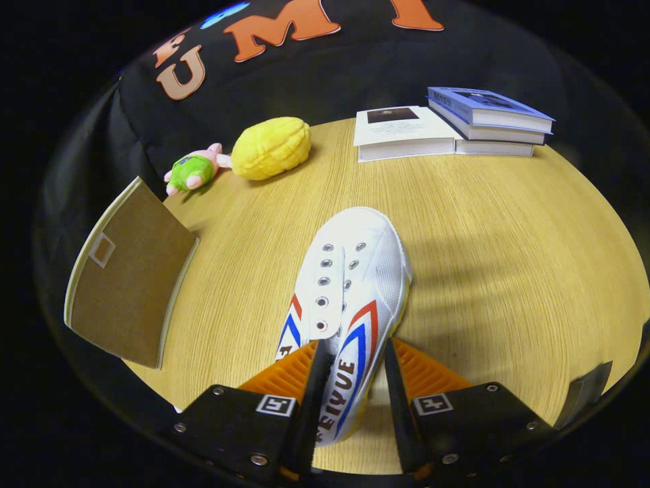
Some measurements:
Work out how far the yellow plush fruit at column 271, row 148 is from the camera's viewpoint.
12.8 inches.

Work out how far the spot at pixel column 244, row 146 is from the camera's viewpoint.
12.9 inches.

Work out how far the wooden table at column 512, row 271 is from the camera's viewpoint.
5.8 inches.

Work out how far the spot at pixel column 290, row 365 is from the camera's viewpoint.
4.2 inches.

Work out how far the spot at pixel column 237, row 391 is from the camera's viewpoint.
2.8 inches.

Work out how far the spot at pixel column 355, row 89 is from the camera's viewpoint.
20.2 inches.

